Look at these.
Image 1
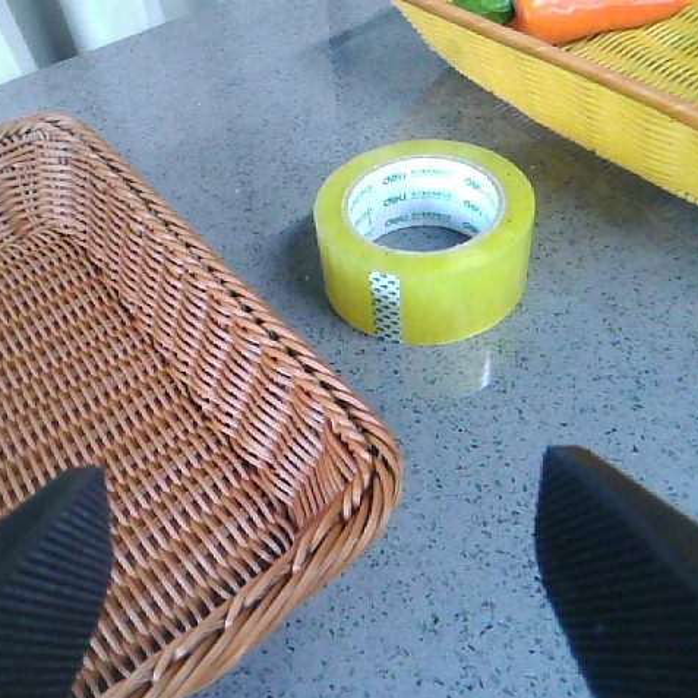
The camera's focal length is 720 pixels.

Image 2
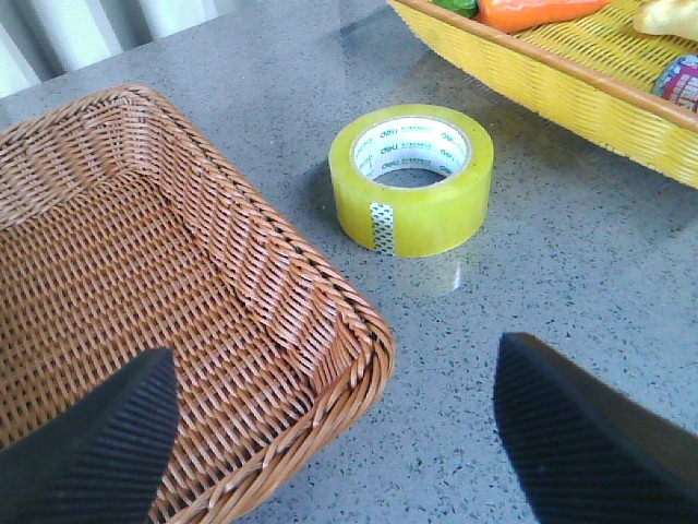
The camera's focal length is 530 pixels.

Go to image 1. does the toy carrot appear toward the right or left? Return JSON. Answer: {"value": "right"}
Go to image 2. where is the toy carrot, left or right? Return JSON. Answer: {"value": "right"}
